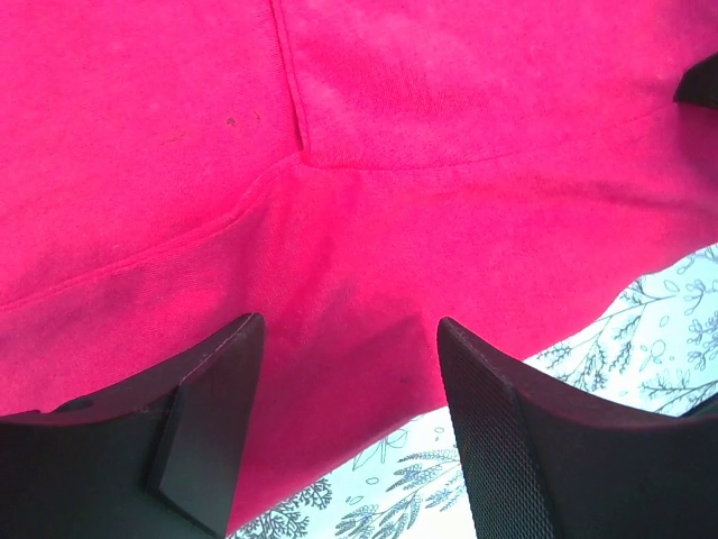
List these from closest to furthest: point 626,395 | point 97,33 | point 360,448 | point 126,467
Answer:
point 126,467, point 97,33, point 360,448, point 626,395

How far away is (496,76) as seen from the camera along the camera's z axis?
0.16 m

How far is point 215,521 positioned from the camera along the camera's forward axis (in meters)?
0.10

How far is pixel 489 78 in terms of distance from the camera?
157 mm

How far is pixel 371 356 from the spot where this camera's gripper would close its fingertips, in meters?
0.02

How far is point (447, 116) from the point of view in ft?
0.51

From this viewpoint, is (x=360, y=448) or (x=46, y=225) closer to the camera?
(x=46, y=225)

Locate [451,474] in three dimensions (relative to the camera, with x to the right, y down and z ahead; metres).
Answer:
(0.044, 0.087, 0.190)

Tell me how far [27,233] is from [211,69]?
72 mm

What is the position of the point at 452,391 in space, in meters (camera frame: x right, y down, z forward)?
(0.029, 0.033, 0.125)

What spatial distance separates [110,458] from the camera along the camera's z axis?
0.06 meters

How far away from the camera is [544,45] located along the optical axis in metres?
0.16

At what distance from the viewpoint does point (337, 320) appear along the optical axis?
15.6cm

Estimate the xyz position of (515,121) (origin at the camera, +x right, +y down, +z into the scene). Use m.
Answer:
(0.062, -0.057, 0.164)

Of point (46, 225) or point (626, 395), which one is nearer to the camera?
point (46, 225)

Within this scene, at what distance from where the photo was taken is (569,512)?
0.06 m

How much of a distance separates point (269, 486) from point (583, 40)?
20.2cm

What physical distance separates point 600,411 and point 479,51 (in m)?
0.13

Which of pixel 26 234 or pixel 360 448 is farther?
pixel 360 448

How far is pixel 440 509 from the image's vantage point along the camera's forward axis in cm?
19.2

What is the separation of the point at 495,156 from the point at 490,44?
0.04 m

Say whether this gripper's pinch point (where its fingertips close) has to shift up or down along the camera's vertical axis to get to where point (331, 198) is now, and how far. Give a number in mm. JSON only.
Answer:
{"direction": "up", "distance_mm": 43}

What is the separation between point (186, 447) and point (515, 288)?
13.6 cm

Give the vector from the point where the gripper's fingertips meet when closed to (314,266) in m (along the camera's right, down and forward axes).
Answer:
(-0.011, -0.020, 0.001)

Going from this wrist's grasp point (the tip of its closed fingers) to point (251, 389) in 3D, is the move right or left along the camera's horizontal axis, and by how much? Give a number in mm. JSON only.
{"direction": "left", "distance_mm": 29}

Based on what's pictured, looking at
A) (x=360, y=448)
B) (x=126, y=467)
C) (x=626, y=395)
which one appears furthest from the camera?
(x=626, y=395)

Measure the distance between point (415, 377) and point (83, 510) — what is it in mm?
127
